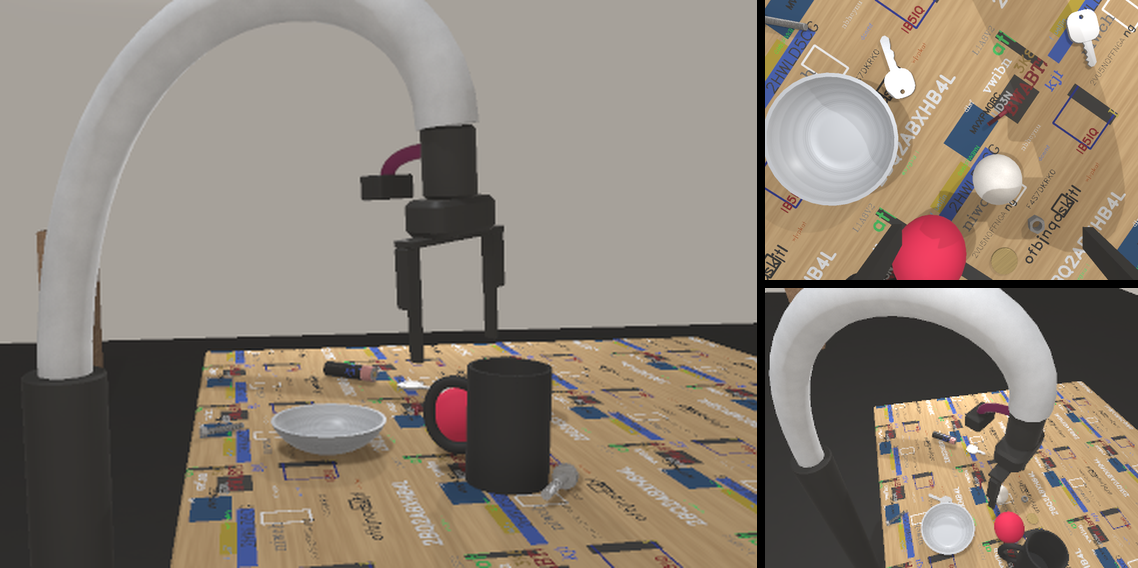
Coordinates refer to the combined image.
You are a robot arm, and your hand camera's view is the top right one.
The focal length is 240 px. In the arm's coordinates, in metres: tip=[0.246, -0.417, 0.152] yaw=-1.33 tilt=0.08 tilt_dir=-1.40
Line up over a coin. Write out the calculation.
Coin: at (1004, 260)
Going straight down, the gripper lands at: (977, 190)
Gap right in the image ≈ 0.025 m
Gap up in the image ≈ -0.064 m
Image right, in the arm's axes = (cos(yaw), sin(yaw)) = (cos(-1.33), sin(-1.33)) = (0.238, -0.971)
Image up, in the arm's axes = (-sin(yaw), cos(yaw)) = (0.971, 0.238)
Move = gap right × image right + gap up × image up = 0.025 × (0.238, -0.971) + (-0.064) × (0.971, 0.238) = (-0.056, -0.040) m
Goal = tip + move = (0.246, -0.417) + (-0.056, -0.040) = (0.190, -0.457) m
Distance to move = √((-0.056)² + (-0.040)²) = 0.069 m
Lined up before the move (within 0.02 m)? 0.069 ≥ 0.02, so no
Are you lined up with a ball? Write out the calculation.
Ball: at (997, 180)
Going straight down, the gripper lands at: (977, 190)
Gap right in the image ≈ 0.011 m
Gap up in the image ≈ 0.020 m
Image right, in the arm's axes = (cos(yaw), sin(yaw)) = (cos(-1.33), sin(-1.33)) = (0.238, -0.971)
Image up, in the arm's axes = (-sin(yaw), cos(yaw)) = (0.971, 0.238)
Move = gap right × image right + gap up × image up = 0.011 × (0.238, -0.971) + 0.020 × (0.971, 0.238) = (0.022, -0.006) m
Goal = tip + move = (0.246, -0.417) + (0.022, -0.006) = (0.268, -0.423) m
Distance to move = √(0.022² + (-0.006)²) = 0.023 m
Lined up (within 0.02 m)? 0.023 ≥ 0.02, so no
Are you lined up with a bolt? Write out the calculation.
Bolt: at (1000, 115)
Going straight down, the gripper lands at: (977, 190)
Gap right in the image ≈ 0.019 m
Gap up in the image ≈ 0.066 m
Image right, in the arm's axes = (cos(yaw), sin(yaw)) = (cos(-1.33), sin(-1.33)) = (0.238, -0.971)
Image up, in the arm's axes = (-sin(yaw), cos(yaw)) = (0.971, 0.238)
Move = gap right × image right + gap up × image up = 0.019 × (0.238, -0.971) + 0.066 × (0.971, 0.238) = (0.069, -0.003) m
Goal = tip + move = (0.246, -0.417) + (0.069, -0.003) = (0.315, -0.420) m
Distance to move = √(0.069² + (-0.003)²) = 0.069 m
Lined up (within 0.02 m)? 0.069 ≥ 0.02, so no
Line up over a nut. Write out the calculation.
Nut: at (1039, 227)
Going straight down, the gripper lands at: (977, 190)
Gap right in the image ≈ 0.056 m
Gap up in the image ≈ -0.033 m
Image right, in the arm's axes = (cos(yaw), sin(yaw)) = (cos(-1.33), sin(-1.33)) = (0.238, -0.971)
Image up, in the arm's axes = (-sin(yaw), cos(yaw)) = (0.971, 0.238)
Move = gap right × image right + gap up × image up = 0.056 × (0.238, -0.971) + (-0.033) × (0.971, 0.238) = (-0.019, -0.062) m
Goal = tip + move = (0.246, -0.417) + (-0.019, -0.062) = (0.227, -0.479) m
Distance to move = √((-0.019)² + (-0.062)²) = 0.065 m
Lined up before the move (within 0.02 m)? 0.065 ≥ 0.02, so no
